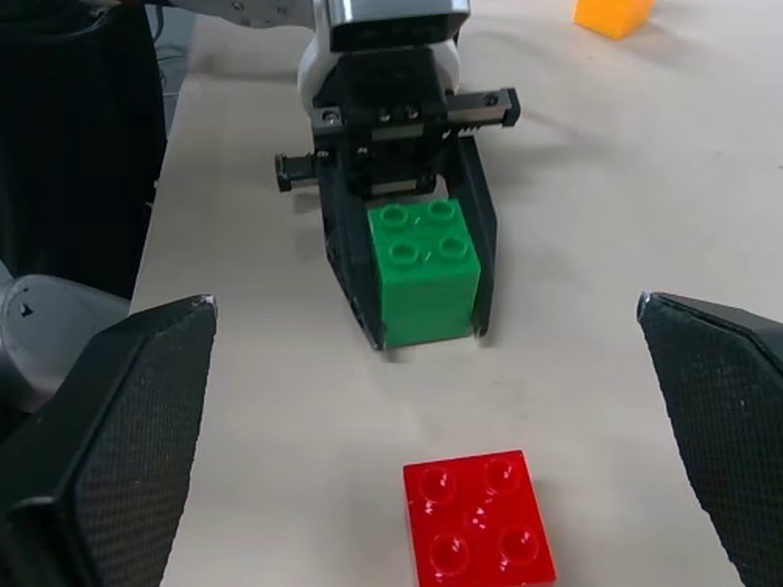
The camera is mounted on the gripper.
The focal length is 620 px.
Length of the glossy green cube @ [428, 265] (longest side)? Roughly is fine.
5 cm
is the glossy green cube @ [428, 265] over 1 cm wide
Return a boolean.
true
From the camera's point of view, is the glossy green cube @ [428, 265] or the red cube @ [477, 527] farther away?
the glossy green cube
